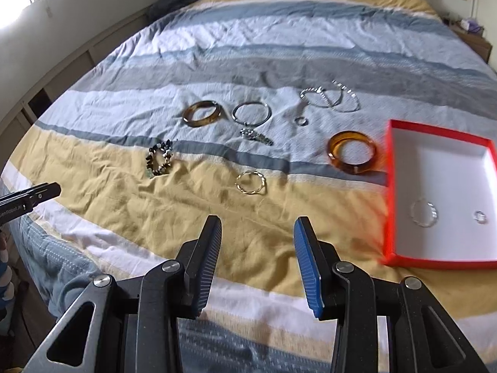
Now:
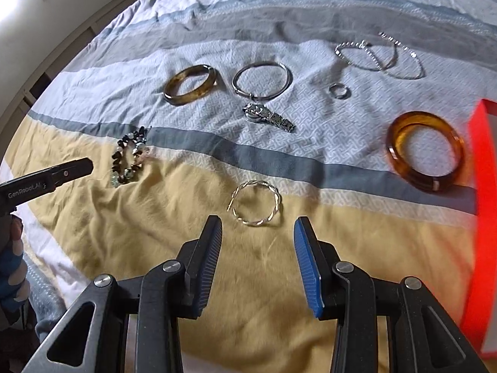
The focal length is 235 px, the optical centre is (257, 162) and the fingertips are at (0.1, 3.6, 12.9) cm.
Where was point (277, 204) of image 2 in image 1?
[263, 182]
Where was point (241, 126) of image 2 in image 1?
[239, 141]
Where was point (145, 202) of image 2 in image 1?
[179, 184]
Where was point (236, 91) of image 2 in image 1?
[235, 120]
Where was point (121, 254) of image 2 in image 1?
[160, 217]
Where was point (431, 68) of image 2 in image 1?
[365, 103]
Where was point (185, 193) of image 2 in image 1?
[207, 178]
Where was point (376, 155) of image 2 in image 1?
[320, 156]
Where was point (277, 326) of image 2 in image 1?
[267, 243]
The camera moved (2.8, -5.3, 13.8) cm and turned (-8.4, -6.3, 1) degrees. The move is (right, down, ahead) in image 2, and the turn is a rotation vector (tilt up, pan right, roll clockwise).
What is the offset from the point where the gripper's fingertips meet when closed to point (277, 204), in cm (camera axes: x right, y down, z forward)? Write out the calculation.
In image 1: (263, 182)
Lens distortion: small
Corrected for the turn = (263, 182) rotated by (8.4, 6.3, -1) degrees = (289, 147)
Shift in y = 147 - 204 = -57 px
Pixels from centre = 147 - 162 = -15 px
Depth = (focal length × move down - pixels from centre × move ahead) / shift = (235 × (-5.3) - (-15) × 13.8) / (-57) = (-1245.5 - (-207)) / (-57) = -1038.5 / (-57) = 18.2 cm
Right of the camera = (x - centre x) × depth / focal length = (277 - 257) × 18.2 / 235 = 1.5 cm
Down from the camera = (y - centre y) × depth / focal length = (204 - 162) × 18.2 / 235 = 3.3 cm
From the fingertips = (right, down, depth) - fingertips = (1.5, 3.3, 18.2) - (0.1, 3.6, 12.9) = (1.4, -0.3, 5.3) cm
Between the fingers? no
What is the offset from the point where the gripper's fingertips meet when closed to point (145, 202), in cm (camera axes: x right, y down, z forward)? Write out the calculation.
In image 1: (179, 184)
Lens distortion: too large to triangulate
Depth by eye ≈ 20.3 cm
Right of the camera ≈ -10.7 cm
Down from the camera ≈ 3.8 cm
From the fingertips = (right, down, depth) - fingertips = (-10.7, 3.8, 20.3) - (0.1, 3.6, 12.9) = (-10.8, 0.2, 7.4) cm
Between the fingers? no
